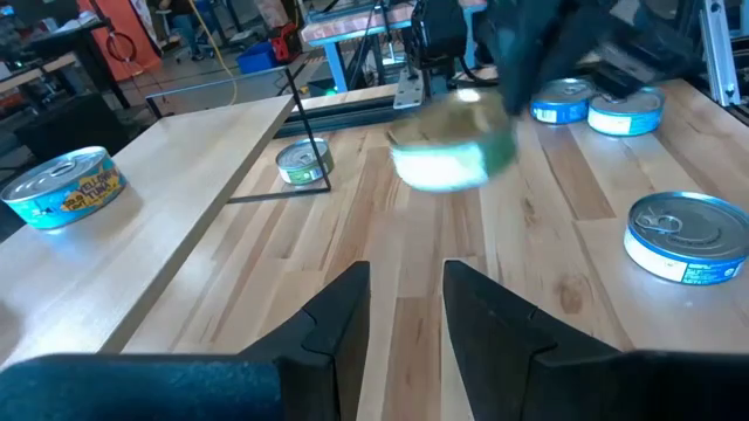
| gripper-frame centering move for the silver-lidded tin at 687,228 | Right 0.248 m, then down 0.063 m. |
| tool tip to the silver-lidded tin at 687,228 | 0.322 m. |
